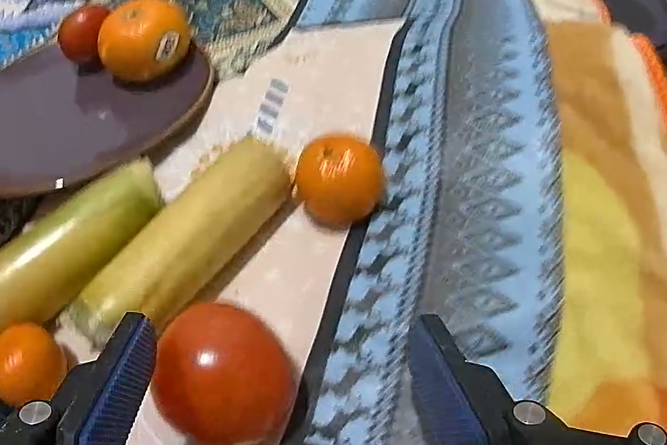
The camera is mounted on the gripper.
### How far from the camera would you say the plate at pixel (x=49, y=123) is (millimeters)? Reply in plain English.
The plate at pixel (x=49, y=123) is at a depth of 270 millimeters.

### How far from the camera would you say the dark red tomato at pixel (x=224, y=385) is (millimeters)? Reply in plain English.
The dark red tomato at pixel (x=224, y=385) is at a depth of 122 millimeters.

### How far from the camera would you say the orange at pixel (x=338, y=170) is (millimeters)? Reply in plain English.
The orange at pixel (x=338, y=170) is at a depth of 174 millimeters.

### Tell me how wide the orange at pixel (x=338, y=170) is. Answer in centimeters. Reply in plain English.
A grasp on the orange at pixel (x=338, y=170) requires a jaw opening of about 3.6 centimeters.

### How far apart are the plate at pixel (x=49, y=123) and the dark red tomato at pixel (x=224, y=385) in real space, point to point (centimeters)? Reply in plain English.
The straight-line distance between the plate at pixel (x=49, y=123) and the dark red tomato at pixel (x=224, y=385) is 22.9 centimeters.

